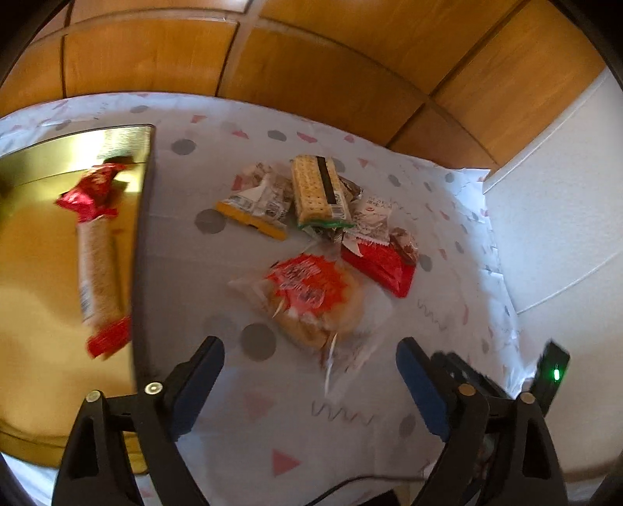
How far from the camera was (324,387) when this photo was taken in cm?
19.0

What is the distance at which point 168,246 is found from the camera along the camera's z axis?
7.15 inches

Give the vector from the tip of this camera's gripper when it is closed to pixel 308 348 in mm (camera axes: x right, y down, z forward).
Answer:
(0, 33, 70)

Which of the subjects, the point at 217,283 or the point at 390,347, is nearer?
the point at 217,283

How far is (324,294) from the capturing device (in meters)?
0.185

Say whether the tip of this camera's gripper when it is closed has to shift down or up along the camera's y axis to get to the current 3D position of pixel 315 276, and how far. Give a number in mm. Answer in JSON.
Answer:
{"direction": "up", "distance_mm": 30}

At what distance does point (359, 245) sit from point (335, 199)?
0.055 meters

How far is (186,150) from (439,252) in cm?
41.9

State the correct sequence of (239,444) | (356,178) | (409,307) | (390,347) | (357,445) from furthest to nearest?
(356,178), (409,307), (390,347), (357,445), (239,444)

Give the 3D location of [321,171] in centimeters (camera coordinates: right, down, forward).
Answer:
(1.4, -10.9, 24.6)

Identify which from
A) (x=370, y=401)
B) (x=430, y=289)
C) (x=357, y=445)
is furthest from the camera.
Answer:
(x=430, y=289)

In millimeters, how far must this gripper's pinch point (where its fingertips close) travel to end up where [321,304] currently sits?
53

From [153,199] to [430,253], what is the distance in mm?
391

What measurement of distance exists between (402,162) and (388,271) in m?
0.338

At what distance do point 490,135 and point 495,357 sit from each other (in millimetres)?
535

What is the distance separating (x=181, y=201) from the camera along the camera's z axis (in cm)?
20.4

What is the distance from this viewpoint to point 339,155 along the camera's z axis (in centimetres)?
36.2

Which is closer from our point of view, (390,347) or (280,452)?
(280,452)

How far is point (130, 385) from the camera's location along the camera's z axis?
122 mm

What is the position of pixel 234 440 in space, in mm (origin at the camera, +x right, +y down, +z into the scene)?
(-56, 126, 139)

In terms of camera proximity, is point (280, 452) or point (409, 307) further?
point (409, 307)

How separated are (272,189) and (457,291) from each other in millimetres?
340

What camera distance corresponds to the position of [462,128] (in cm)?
41.1

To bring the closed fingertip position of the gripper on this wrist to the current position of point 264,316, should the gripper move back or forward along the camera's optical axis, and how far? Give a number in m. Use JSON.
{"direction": "forward", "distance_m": 0.066}

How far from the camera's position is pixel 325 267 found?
0.647 feet

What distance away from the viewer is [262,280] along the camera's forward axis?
0.686ft

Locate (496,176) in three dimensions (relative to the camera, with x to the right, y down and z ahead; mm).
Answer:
(598, -302, 542)
